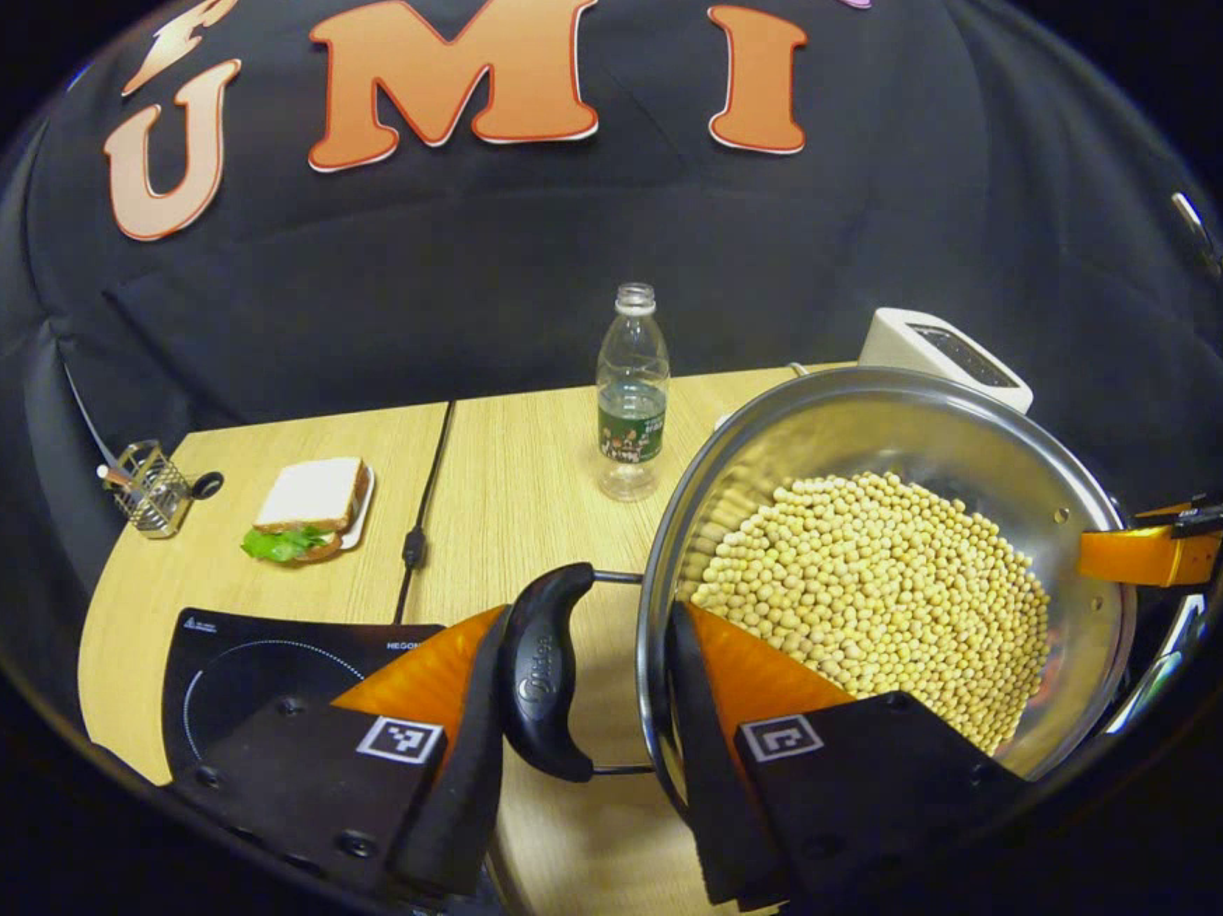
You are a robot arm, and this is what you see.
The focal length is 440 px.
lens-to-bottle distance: 34.4 cm
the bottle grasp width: 5.7 cm
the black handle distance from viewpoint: 10.4 cm
